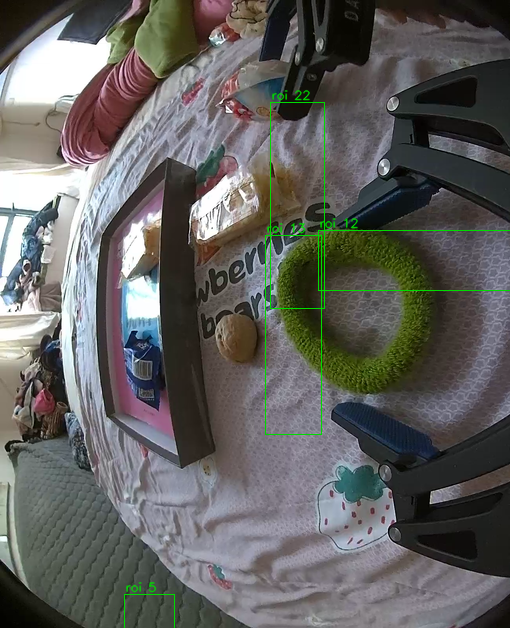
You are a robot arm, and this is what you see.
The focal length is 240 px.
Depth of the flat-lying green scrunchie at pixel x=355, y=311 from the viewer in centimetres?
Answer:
11.2 cm
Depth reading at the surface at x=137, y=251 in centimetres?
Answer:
21.9 cm
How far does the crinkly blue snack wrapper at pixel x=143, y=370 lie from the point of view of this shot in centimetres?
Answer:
21.7 cm
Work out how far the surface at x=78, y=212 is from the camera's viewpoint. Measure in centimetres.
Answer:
90.9 cm
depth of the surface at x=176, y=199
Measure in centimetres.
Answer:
19.8 cm
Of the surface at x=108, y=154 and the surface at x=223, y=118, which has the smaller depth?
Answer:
the surface at x=223, y=118
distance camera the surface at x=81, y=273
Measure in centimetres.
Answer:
54.4 cm
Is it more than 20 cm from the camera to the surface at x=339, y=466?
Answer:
no
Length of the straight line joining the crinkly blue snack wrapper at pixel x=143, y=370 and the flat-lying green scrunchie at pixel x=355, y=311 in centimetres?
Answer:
20.6 cm
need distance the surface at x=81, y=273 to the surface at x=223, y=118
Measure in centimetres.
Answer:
62.3 cm
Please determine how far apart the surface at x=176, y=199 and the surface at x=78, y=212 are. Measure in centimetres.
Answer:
126.0 cm
